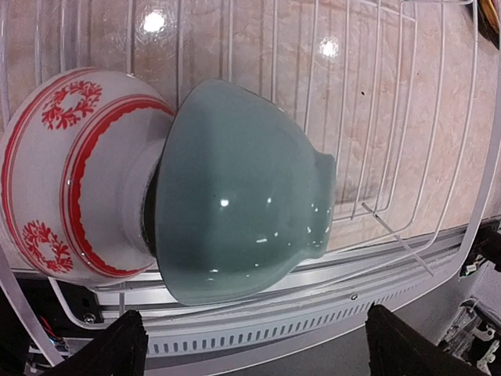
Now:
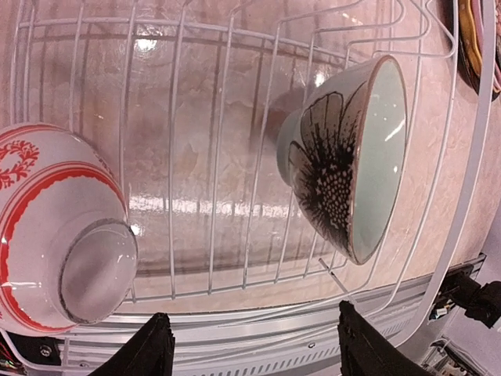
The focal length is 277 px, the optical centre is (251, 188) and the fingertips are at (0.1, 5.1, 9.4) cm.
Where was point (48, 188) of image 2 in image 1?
[117, 120]
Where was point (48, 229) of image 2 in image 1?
[122, 160]
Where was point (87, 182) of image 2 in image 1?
[154, 113]
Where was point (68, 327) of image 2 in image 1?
[140, 269]
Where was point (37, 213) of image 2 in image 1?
[109, 145]
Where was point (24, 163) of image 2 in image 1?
[88, 99]
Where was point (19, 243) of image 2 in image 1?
[91, 179]
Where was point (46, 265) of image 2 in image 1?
[123, 198]
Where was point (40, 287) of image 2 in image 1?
[115, 225]
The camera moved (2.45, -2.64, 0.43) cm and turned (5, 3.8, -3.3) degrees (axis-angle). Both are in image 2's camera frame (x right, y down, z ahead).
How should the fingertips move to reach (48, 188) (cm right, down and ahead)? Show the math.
Same point in image 1: (117, 120)
Lens distortion: too large to triangulate
Depth ≈ 8.8 cm
Right of the camera ≈ -7.9 cm
Down from the camera ≈ 0.0 cm
Offset = (right, down, depth) - fingertips = (-7.9, 0.0, 8.8) - (0.1, 5.1, 9.4) = (-8.0, -5.1, -0.6) cm
Between the fingers? no
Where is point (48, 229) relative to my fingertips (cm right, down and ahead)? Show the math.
Same point in image 1: (122, 160)
Lens distortion: too large to triangulate
Depth ≈ 8.4 cm
Right of the camera ≈ -7.6 cm
Down from the camera ≈ 1.6 cm
Offset = (right, down, depth) - fingertips = (-7.6, 1.6, 8.4) - (0.1, 5.1, 9.4) = (-7.7, -3.5, -1.0) cm
Between the fingers? no
